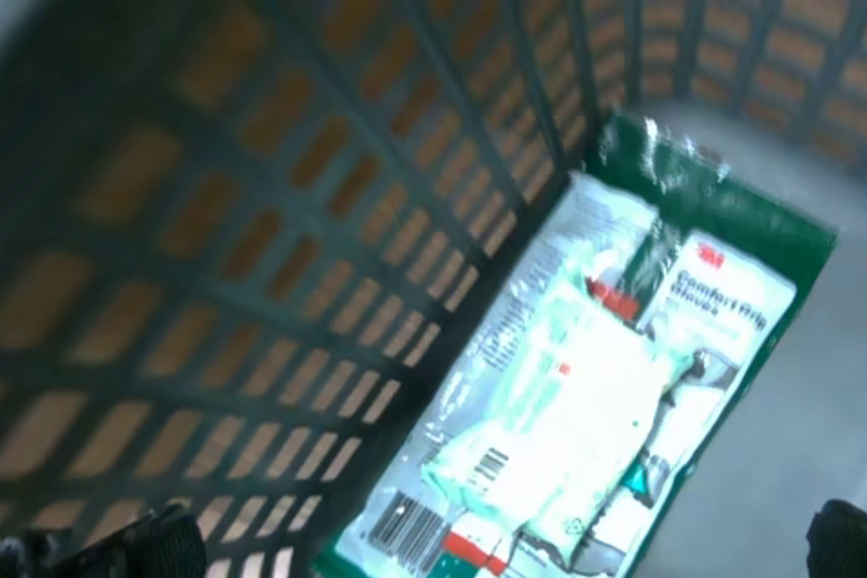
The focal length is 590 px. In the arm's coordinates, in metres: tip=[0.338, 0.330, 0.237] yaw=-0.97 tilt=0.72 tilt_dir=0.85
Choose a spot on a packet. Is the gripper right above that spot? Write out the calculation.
Packet: at (565, 399)
Spot straight below the gripper: (588, 493)
Gap right in the image ≈ -0.010 m
Gap up in the image ≈ 0.041 m
Image right, in the arm's axes = (cos(yaw), sin(yaw)) = (cos(-0.97), sin(-0.97)) = (0.565, -0.825)
Image up, in the arm's axes = (-sin(yaw), cos(yaw)) = (0.825, 0.565)
Move = gap right · image right + gap up · image up = -0.010 · (0.565, -0.825) + 0.041 · (0.825, 0.565) = (0.028, 0.031) m
New position = tip + move = (0.338, 0.330) + (0.028, 0.031) = (0.366, 0.361) m
Distance to move = √(0.028² + 0.031²) = 0.042 m
Lined up (within 0.02 m)? 0.042 ≥ 0.02, so no
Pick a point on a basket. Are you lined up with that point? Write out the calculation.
Basket: at (201, 272)
Spot straight below the gripper: (588, 493)
Gap right in the image ≈ -0.100 m
Gap up in the image ≈ 0.064 m
Image right, in the arm's axes = (cos(yaw), sin(yaw)) = (cos(-0.97), sin(-0.97)) = (0.565, -0.825)
Image up, in the arm's axes = (-sin(yaw), cos(yaw)) = (0.825, 0.565)
Move = gap right · image right + gap up · image up = -0.100 · (0.565, -0.825) + 0.064 · (0.825, 0.565) = (-0.004, 0.119) m
New position = tip + move = (0.338, 0.330) + (-0.004, 0.119) = (0.334, 0.449) m
Distance to move = √((-0.004)² + 0.119²) = 0.119 m
Lined up (within 0.02 m)? 0.119 ≥ 0.02, so no
